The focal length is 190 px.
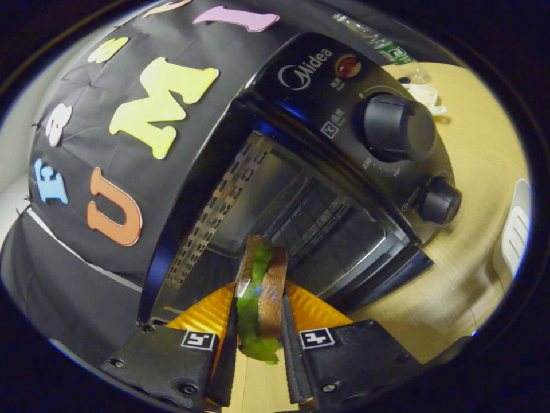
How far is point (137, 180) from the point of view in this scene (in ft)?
1.47

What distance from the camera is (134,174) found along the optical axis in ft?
1.44

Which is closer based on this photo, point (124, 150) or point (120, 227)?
point (124, 150)

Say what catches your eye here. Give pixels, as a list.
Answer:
- rack [311,223]
- oven [311,172]

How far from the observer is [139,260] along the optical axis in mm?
600

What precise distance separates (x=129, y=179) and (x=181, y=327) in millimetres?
593

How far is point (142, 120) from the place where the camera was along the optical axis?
37.6cm

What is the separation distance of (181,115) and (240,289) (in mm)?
500

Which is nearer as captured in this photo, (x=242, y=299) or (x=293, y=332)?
(x=293, y=332)

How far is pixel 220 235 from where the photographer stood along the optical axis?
481 mm

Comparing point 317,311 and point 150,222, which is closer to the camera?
point 317,311

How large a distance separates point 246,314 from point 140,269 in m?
0.84

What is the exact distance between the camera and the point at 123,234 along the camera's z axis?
21.11 inches

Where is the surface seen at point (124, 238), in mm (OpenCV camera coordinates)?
(-604, 145, 545)

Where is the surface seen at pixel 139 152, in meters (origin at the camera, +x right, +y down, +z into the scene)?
(-0.397, -0.189, 0.412)

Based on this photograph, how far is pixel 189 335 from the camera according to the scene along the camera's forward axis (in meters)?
0.05

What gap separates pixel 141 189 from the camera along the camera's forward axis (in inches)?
18.30

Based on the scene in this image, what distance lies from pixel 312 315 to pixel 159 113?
23.06 inches
